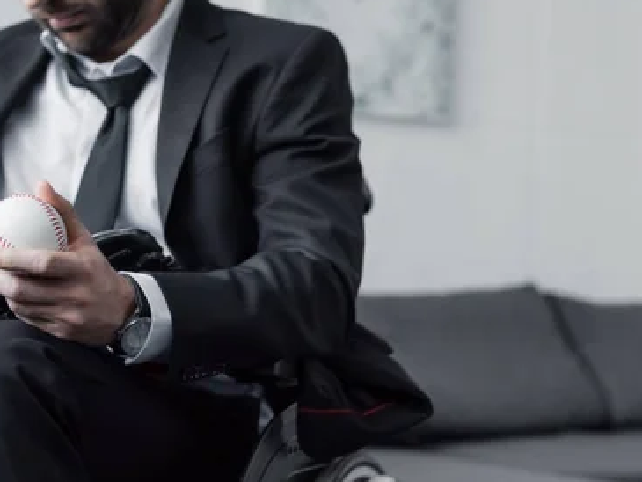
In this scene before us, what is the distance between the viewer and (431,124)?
4103mm

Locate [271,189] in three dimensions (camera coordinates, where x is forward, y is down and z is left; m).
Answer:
(1.65, -0.06, 0.05)

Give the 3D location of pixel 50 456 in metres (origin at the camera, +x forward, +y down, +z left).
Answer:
(1.26, 0.18, 0.23)

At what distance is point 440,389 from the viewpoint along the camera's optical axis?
360cm

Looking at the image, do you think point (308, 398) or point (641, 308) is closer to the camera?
point (308, 398)

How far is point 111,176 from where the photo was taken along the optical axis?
173 centimetres

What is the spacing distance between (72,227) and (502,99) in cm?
301

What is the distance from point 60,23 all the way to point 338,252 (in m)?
0.44

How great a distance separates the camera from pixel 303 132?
66.3 inches

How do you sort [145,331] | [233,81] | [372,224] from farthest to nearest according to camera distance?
1. [372,224]
2. [233,81]
3. [145,331]

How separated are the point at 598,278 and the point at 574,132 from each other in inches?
17.7

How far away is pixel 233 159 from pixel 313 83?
0.43ft

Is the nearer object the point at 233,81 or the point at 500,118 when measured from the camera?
the point at 233,81

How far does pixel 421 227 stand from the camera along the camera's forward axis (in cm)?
410

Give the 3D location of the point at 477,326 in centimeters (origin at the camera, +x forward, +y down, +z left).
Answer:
(384, 21, -39)

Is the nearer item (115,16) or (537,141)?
(115,16)

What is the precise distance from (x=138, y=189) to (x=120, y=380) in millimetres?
365

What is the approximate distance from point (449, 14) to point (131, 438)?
2.86 m

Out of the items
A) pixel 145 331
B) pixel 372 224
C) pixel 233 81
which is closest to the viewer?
pixel 145 331

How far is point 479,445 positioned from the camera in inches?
139

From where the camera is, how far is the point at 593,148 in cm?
446

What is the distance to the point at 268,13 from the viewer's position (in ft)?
12.2

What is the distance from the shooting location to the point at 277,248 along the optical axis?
5.22ft
